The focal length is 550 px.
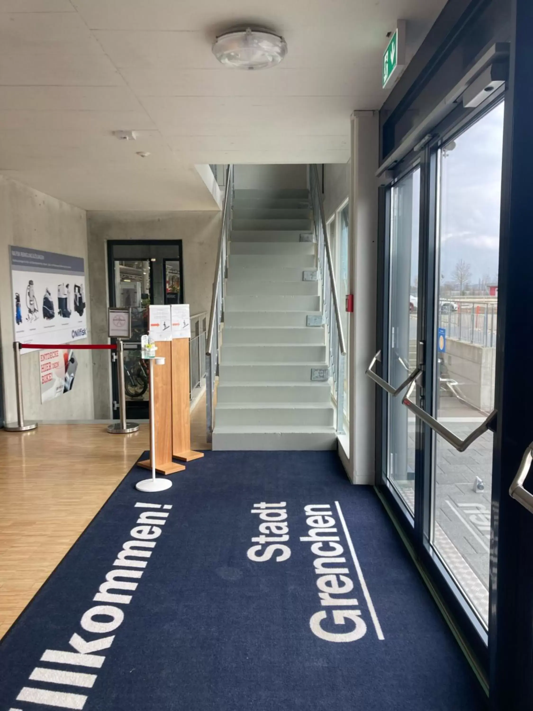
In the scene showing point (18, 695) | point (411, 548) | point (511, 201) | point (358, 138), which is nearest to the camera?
point (511, 201)

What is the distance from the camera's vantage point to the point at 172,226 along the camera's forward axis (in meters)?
8.63

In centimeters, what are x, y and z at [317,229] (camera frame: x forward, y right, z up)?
(739, 69, 170)

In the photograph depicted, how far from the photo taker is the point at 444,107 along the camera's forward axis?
7.60 ft

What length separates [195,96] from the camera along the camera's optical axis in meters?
3.55

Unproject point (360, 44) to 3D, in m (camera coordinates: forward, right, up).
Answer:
(2.86, 0.49, 1.62)

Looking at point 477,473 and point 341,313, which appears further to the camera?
point 341,313

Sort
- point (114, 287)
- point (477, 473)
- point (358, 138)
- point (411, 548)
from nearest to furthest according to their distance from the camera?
1. point (477, 473)
2. point (411, 548)
3. point (358, 138)
4. point (114, 287)

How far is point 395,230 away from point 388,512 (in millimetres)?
1950

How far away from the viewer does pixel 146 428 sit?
19.8ft

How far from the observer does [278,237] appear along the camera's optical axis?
25.1 feet

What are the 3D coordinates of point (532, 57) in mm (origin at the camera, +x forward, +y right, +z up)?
(1672, 812, 911)

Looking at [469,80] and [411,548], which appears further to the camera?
[411,548]

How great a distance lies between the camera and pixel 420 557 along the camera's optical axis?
119 inches

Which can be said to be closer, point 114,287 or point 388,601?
point 388,601

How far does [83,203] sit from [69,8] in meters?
5.80

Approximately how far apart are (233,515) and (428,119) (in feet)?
8.71

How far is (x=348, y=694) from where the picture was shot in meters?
2.07

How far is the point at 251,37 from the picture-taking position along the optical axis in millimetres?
2689

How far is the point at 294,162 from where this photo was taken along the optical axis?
558cm

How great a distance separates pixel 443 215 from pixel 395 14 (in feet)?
3.14

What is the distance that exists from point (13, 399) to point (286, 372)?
10.2 ft

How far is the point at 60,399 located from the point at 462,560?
6342 millimetres
